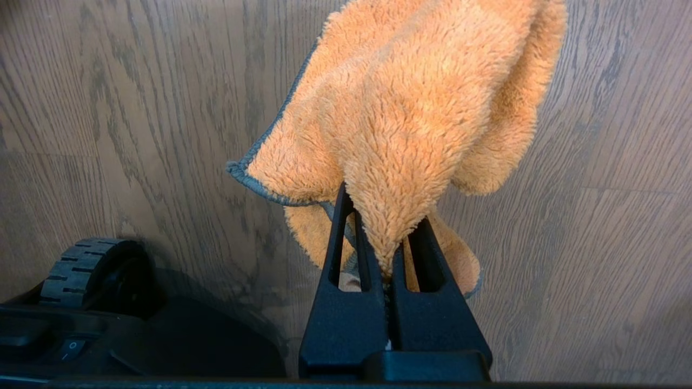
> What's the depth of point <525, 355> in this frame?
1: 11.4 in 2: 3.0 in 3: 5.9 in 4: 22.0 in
4
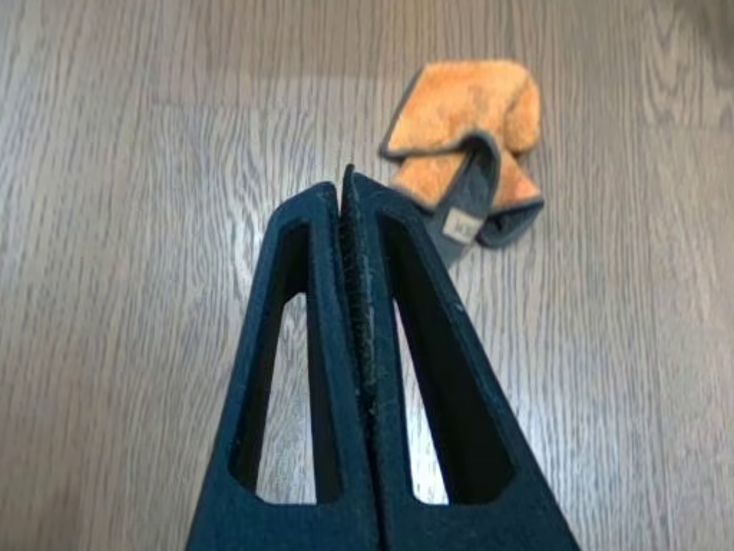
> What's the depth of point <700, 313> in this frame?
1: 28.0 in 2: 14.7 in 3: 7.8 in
1
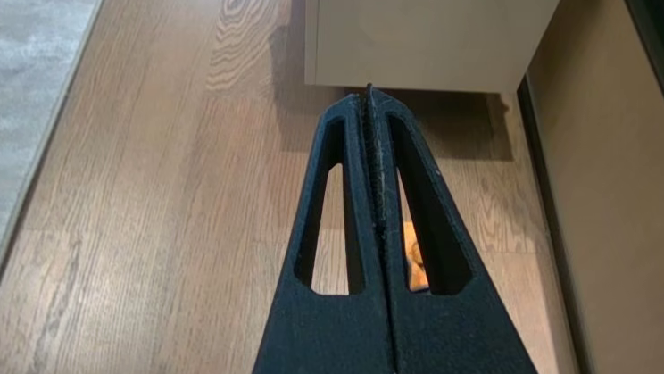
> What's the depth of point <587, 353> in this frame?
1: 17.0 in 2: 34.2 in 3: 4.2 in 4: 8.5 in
2
